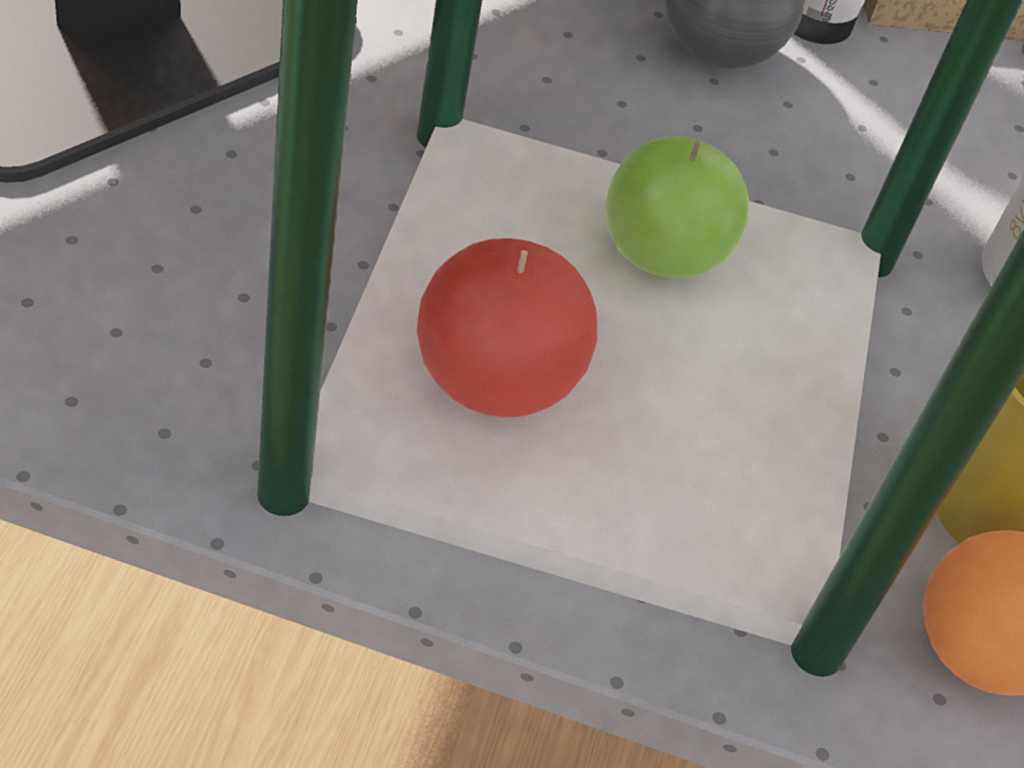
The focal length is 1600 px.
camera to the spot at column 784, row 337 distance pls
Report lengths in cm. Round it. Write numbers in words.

Seventy-two centimetres

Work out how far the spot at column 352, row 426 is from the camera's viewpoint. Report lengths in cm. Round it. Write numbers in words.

Sixty-five centimetres

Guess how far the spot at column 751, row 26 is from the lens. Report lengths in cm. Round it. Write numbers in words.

Eighty-one centimetres

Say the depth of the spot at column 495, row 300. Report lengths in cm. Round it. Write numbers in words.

Sixty-two centimetres

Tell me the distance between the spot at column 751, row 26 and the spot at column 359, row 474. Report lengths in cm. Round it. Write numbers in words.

Thirty-three centimetres

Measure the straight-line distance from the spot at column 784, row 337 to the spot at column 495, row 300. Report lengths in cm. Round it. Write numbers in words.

Sixteen centimetres

